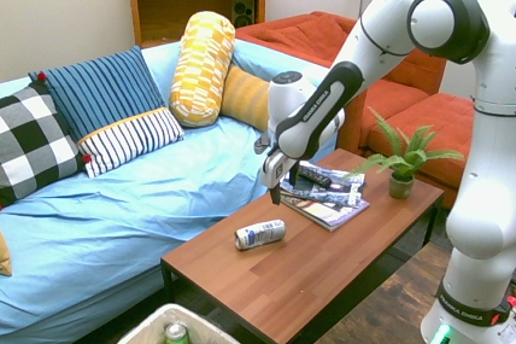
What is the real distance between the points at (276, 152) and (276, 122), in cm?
8.0
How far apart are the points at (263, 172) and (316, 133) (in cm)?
22.2
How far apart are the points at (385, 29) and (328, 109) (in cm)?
17.4
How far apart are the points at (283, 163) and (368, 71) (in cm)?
36.7
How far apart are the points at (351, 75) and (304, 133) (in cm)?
15.5
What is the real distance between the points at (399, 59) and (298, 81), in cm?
24.6
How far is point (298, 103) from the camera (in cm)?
104.8
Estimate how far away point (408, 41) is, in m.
0.802
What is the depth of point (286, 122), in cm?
97.5
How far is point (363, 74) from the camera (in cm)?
85.2
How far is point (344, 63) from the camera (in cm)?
85.4
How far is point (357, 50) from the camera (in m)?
0.842
